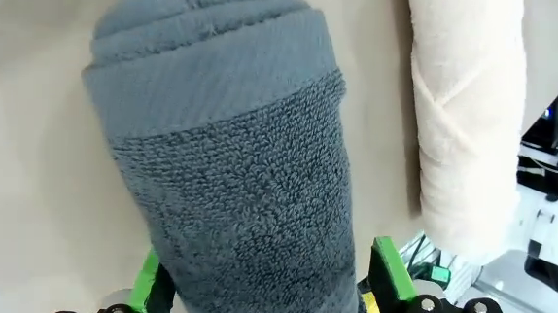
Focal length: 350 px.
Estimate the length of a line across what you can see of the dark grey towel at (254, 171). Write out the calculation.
Real size ~ 7.0 cm
Opposite edges: (125, 181), (348, 164)
Apparent size = sqrt((348 - 125)**2 + (181 - 164)**2) = 224 px
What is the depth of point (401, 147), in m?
0.237
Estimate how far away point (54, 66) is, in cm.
12.0
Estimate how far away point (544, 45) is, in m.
0.381
